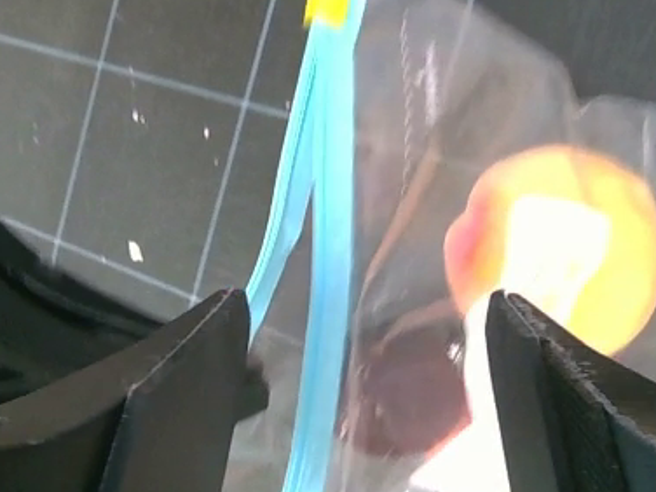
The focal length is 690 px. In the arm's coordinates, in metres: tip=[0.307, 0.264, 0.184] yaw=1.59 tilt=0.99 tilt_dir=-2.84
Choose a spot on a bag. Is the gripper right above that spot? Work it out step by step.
Bag: at (463, 105)
Going straight down, the gripper lands at: (519, 289)
Error right in the picture ≈ -0.023 m
Error up in the picture ≈ 0.082 m
Picture right, in the arm's axes = (cos(yaw), sin(yaw)) = (cos(1.59), sin(1.59)) = (-0.019, 1.000)
Picture up, in the arm's axes = (-sin(yaw), cos(yaw)) = (-1.000, -0.019)
Move = error right * picture right + error up * picture up = -0.023 * (-0.019, 1.000) + 0.082 * (-1.000, -0.019) = (-0.082, -0.025) m
Goal = tip + move = (0.307, 0.264) + (-0.082, -0.025) = (0.225, 0.239) m
Distance to move = sqrt((-0.082)^2 + (-0.025)^2) = 0.086 m
Lined up (within 0.02 m)? 0.086 >= 0.02, so no
